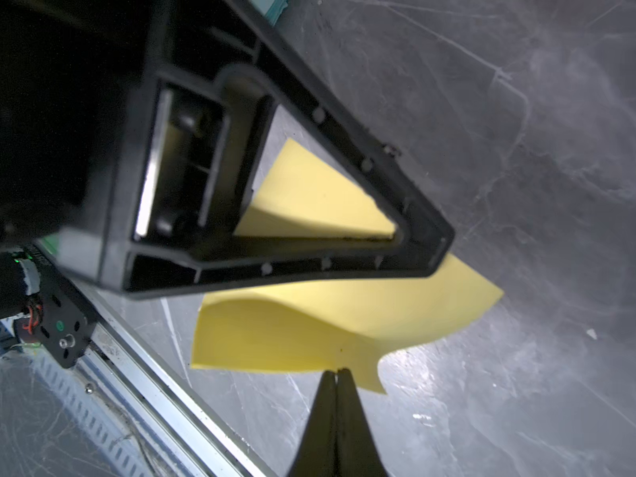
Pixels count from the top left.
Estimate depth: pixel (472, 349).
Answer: 0.17 m
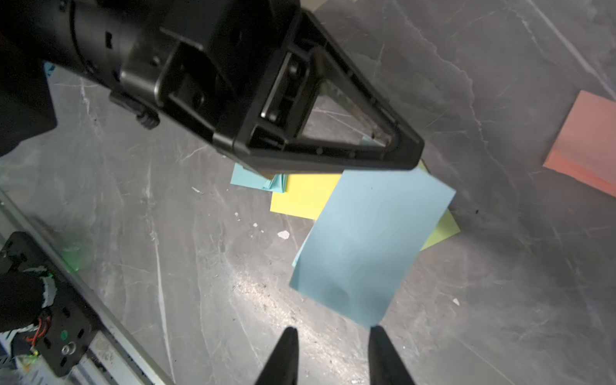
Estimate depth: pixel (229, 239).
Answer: 0.30 m
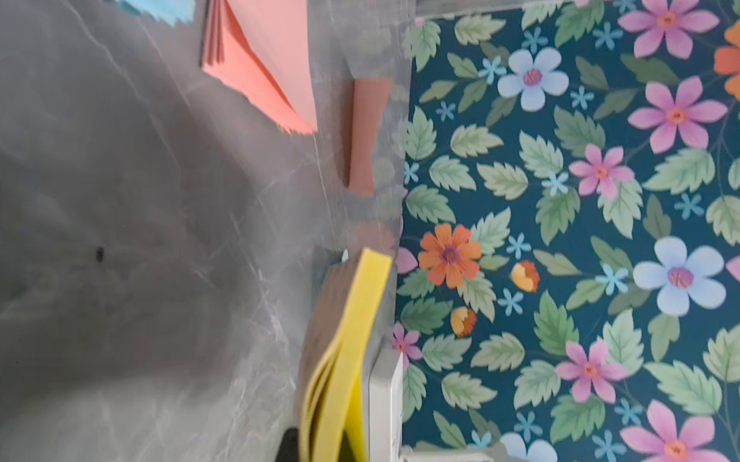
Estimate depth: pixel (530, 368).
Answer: 0.57 m
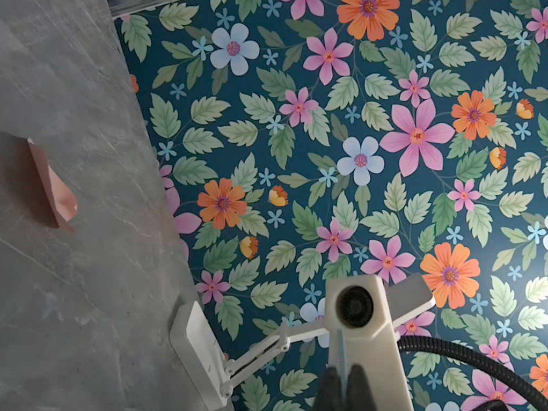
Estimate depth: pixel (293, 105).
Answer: 0.67 m
